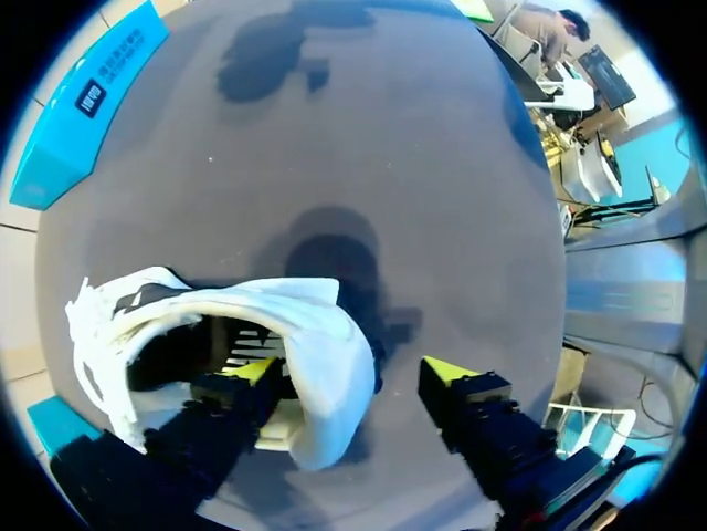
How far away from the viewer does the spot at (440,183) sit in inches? About 7.4 in
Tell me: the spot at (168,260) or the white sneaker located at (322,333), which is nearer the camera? The white sneaker located at (322,333)
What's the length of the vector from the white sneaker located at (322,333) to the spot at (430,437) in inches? About 7.5 in
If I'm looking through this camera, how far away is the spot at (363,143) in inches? About 7.2 in
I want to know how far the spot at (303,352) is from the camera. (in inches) About 2.8 in
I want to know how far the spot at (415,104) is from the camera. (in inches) About 7.5 in
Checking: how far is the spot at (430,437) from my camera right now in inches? About 7.0 in
